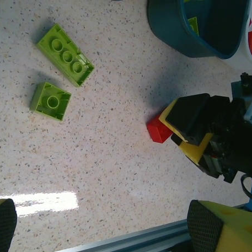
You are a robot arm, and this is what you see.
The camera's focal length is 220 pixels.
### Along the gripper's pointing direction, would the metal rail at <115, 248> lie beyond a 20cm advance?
No

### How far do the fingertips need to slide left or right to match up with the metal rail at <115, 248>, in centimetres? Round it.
right 2

